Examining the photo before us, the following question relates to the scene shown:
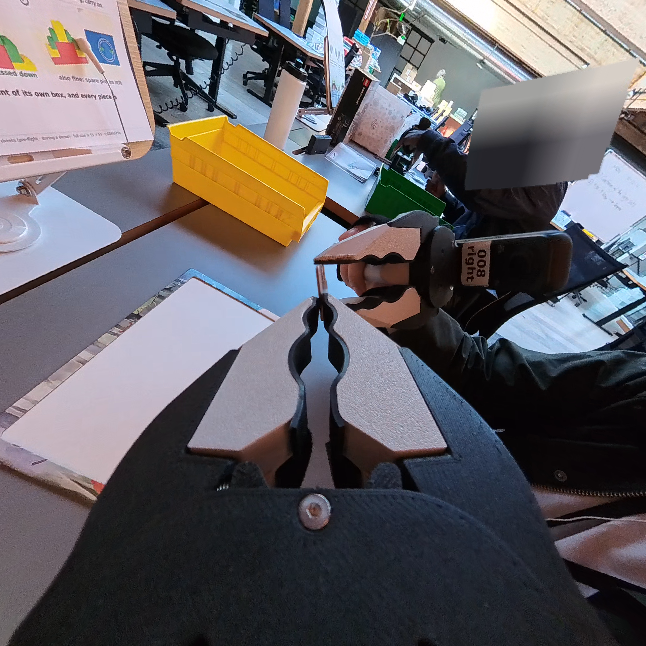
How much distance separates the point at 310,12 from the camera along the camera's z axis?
4.67 m

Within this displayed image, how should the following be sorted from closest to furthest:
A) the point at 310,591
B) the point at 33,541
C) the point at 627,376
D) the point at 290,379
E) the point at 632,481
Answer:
the point at 310,591
the point at 290,379
the point at 33,541
the point at 632,481
the point at 627,376

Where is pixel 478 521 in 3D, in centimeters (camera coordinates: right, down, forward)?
(3.0, 3.8, 5.2)

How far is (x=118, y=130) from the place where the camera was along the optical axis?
12.28 inches

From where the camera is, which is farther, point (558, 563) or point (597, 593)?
point (597, 593)

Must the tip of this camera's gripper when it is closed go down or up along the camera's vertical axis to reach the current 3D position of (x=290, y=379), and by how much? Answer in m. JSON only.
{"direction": "down", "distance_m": 0.032}

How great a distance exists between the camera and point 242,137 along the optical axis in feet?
2.11

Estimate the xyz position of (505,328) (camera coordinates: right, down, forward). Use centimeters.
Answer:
(187.7, 5.4, 279.2)

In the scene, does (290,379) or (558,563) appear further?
(290,379)

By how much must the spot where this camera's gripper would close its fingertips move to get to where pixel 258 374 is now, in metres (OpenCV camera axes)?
(-0.020, 0.031, -0.067)

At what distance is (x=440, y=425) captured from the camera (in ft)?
0.23

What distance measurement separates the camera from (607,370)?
1.201ft

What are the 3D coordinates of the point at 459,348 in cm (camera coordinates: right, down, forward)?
(22.2, 4.1, 44.2)

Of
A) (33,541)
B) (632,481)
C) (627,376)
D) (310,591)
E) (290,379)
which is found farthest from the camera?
(627,376)

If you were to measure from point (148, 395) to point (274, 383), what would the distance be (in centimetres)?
28.7

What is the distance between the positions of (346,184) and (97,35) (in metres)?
0.79

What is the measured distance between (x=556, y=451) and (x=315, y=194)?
0.68 m

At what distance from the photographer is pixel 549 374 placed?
0.40 metres

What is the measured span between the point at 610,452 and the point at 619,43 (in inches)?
278.46

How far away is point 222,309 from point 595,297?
6.05 m

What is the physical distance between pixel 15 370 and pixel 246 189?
1.404 feet

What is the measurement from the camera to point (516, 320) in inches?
120.62

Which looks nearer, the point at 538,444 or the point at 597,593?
the point at 597,593

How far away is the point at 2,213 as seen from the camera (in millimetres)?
341

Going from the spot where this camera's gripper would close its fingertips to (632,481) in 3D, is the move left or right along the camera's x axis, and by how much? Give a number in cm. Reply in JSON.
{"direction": "right", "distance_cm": 33.0}

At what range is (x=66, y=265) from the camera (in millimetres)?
351

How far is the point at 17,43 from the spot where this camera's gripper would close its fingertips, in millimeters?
343
